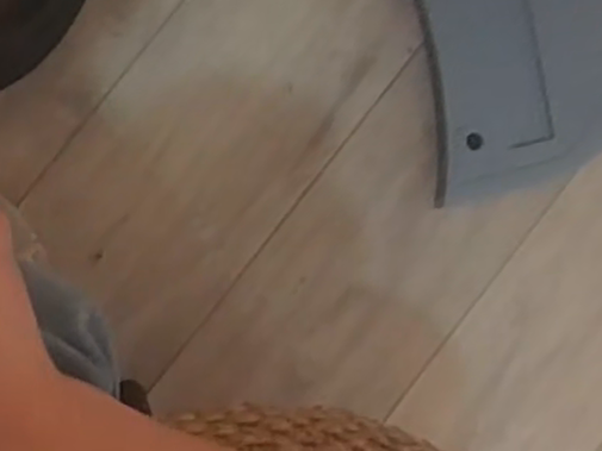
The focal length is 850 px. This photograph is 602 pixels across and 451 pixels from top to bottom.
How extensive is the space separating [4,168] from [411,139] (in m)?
0.38

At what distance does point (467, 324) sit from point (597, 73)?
0.27 metres

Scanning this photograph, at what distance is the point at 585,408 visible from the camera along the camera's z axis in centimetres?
91.4

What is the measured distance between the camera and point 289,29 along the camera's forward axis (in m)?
0.81

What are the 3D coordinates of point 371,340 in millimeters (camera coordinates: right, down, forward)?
(67, 112, 844)

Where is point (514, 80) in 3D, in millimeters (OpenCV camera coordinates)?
(196, -135, 830)

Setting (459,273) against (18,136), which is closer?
(18,136)

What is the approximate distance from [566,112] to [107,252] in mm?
450

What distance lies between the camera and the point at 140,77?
2.507 feet

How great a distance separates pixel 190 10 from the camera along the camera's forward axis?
774mm

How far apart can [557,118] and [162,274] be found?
0.40 m

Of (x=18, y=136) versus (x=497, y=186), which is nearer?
(x=18, y=136)

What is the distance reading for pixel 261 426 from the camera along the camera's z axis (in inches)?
20.83

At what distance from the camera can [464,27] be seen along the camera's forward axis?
823mm

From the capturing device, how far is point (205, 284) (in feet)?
2.60

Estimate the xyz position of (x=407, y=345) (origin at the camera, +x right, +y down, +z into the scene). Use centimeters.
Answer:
(10.2, 11.8, 85.3)

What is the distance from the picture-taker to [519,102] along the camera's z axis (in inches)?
32.81

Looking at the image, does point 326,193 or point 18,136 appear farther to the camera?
point 326,193

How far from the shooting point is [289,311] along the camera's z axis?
0.82 meters

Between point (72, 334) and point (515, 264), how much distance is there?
0.46m

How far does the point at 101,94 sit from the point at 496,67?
0.37 metres
